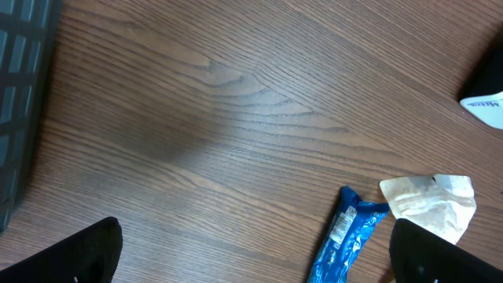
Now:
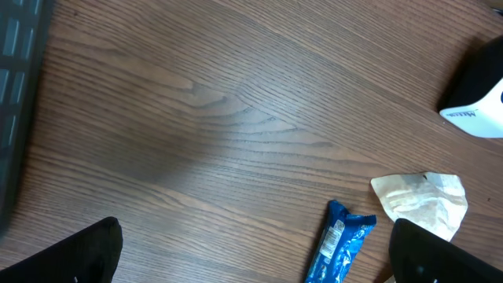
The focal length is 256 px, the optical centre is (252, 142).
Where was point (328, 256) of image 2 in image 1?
[338, 241]
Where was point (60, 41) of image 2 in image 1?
[75, 10]
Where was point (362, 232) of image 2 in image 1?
[374, 219]
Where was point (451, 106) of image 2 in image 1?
[472, 95]
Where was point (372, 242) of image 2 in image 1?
[381, 230]
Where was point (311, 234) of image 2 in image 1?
[321, 219]
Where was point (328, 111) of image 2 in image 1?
[346, 95]
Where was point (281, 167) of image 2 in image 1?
[295, 151]
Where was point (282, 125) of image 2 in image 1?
[299, 108]
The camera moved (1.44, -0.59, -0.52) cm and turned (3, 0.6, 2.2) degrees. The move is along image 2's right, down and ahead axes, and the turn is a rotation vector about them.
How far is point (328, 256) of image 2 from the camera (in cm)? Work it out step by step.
Match in image 1: (338, 241)
Lens distortion: small
With the camera's turn undone = (338, 241) rotated by (-3, -0.6, -2.2) degrees = (341, 253)
Parallax in x = 341 - 328 = 13 px
Pixels from centre = 341 - 252 = 89 px
Depth = (focal length · move right - pixels from centre · move ahead) / parallax = (256 · 1.44 - 89 · (-0.52)) / 13 = (368.64 - (-46.28)) / 13 = 414.92 / 13 = 31.9 cm
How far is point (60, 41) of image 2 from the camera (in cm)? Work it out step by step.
Match in image 1: (75, 10)
Lens distortion: small
With the camera's turn undone = (75, 10) rotated by (-3, -0.6, -2.2) degrees = (71, 32)
Parallax in x = 71 - 60 = 11 px
Pixels from centre = 71 - 252 = -181 px
Depth = (focal length · move right - pixels from centre · move ahead) / parallax = (256 · 1.44 - (-181) · (-0.52)) / 11 = (368.64 - 94.12) / 11 = 274.52 / 11 = 25.0 cm
